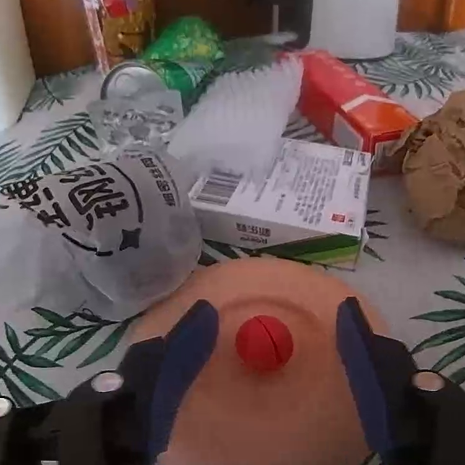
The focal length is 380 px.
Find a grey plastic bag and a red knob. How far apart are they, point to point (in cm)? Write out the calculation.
Grey plastic bag: at (121, 224), depth ≈ 11.1 cm
Red knob: at (265, 342), depth ≈ 11.0 cm
Offset across the image ≈ 5.6 cm
Depth offset = 11.1 − 11.0 = 0.1 cm
Straight-line distance = √(offset across the image² + depth offset²) = √(5.6² + 0.1²) = 5.6 cm
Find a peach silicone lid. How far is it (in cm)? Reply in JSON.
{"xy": [269, 436], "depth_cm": 10.1}
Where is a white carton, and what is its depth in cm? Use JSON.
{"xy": [287, 201], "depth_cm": 16.4}
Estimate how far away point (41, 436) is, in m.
0.062
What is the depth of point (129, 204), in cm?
11.6
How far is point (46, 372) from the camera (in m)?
0.122
